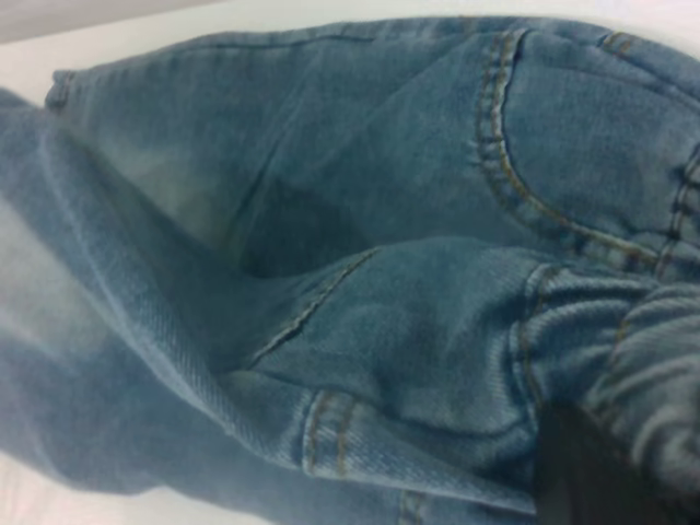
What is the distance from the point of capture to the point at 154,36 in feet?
1.639

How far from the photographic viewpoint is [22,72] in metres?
0.613

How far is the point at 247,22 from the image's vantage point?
430mm

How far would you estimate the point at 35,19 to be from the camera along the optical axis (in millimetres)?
614

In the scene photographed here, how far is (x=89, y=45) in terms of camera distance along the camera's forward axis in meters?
0.552
